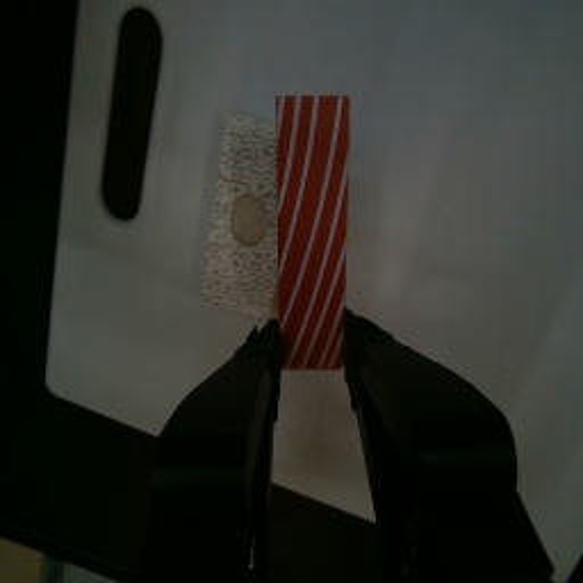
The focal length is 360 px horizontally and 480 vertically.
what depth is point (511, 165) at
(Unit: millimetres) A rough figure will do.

179 millimetres

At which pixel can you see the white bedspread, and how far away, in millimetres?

not found

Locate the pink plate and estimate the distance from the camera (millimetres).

no pink plate in view

